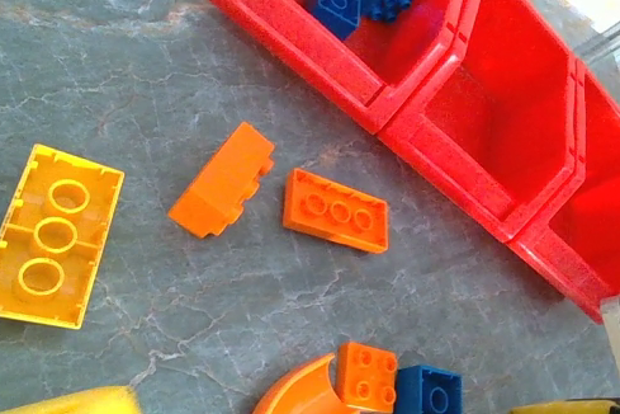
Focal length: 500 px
Input: After trading the spots of the blue block @ (427, 413) and the small blue brick @ (332, 0), which way would the small blue brick @ (332, 0) have moved in the picture, right or left?
Output: right
Input: From the camera's view, can you rule out the small blue brick @ (332, 0) being to the left of the blue block @ (427, 413)?
Output: no
